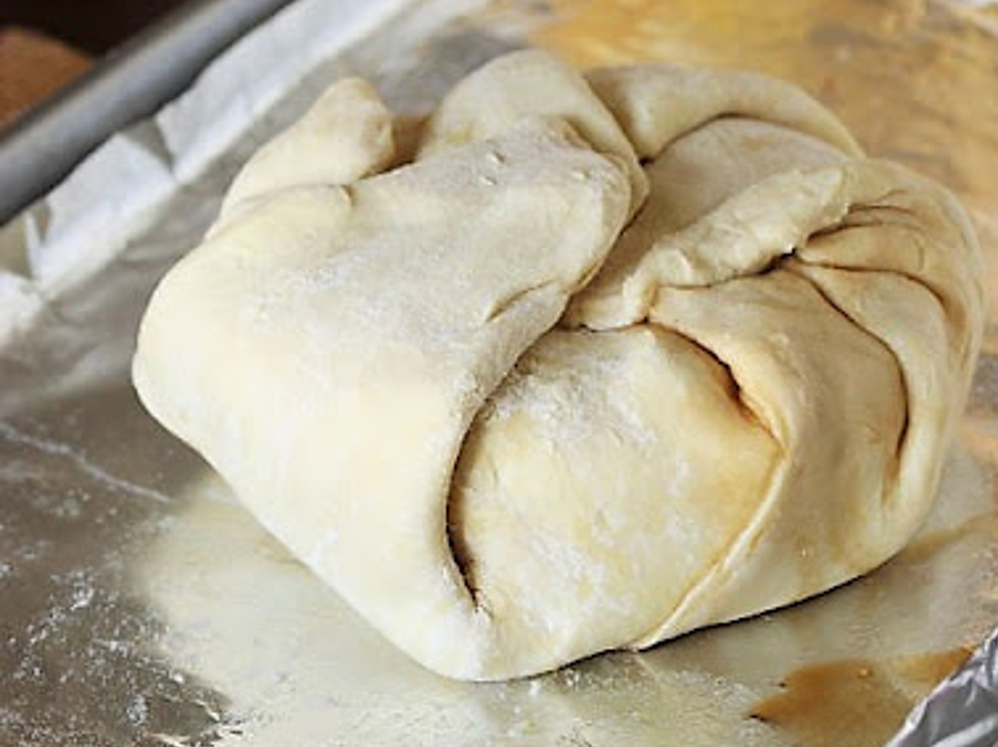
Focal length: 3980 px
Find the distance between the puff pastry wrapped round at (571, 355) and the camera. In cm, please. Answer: Roughly 69.1 centimetres.
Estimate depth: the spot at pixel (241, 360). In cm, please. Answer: 69.3 centimetres or so.
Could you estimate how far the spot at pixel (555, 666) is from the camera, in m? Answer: Depth: 0.683 metres.
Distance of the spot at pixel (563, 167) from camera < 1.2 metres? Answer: yes
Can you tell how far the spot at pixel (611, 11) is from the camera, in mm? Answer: Roughly 859 millimetres from the viewpoint.
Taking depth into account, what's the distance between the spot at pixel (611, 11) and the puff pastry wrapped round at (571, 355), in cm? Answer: About 18.4 centimetres, straight-line.
